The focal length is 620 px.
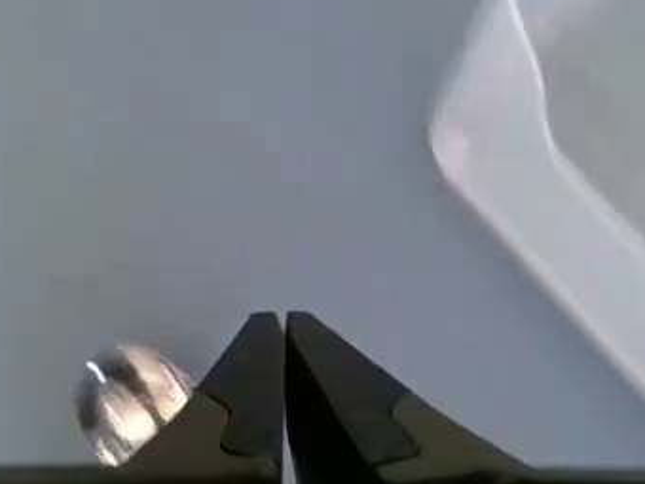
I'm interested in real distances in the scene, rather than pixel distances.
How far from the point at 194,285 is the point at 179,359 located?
2.5 centimetres

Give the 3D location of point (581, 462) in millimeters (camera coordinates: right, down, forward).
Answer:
(81, 70, 210)

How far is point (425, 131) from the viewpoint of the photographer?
227mm

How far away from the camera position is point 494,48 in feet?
0.78

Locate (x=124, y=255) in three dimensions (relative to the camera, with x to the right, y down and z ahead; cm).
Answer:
(-6.7, 0.4, 20.0)

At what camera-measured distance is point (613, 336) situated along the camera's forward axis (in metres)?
0.22

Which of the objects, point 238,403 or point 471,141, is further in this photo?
point 471,141

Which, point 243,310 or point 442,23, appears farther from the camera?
point 442,23

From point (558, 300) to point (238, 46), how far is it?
0.14 meters

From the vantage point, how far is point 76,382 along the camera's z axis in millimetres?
188

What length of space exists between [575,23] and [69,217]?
19.8cm

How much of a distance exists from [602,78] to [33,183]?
0.21m

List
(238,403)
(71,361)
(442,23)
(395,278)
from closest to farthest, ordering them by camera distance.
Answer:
1. (238,403)
2. (71,361)
3. (395,278)
4. (442,23)

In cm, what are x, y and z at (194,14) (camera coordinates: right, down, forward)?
(-4.7, -8.4, 22.3)

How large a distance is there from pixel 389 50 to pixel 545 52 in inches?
2.24

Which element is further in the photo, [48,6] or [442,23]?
[442,23]

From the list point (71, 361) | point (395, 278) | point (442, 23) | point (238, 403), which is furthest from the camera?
point (442, 23)

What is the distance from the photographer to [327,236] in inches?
8.38

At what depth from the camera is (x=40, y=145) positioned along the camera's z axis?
0.20 m

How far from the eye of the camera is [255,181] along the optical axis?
0.21 meters

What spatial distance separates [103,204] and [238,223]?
0.05 meters

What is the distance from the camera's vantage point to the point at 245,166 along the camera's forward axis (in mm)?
214

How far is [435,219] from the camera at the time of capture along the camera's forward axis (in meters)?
0.22
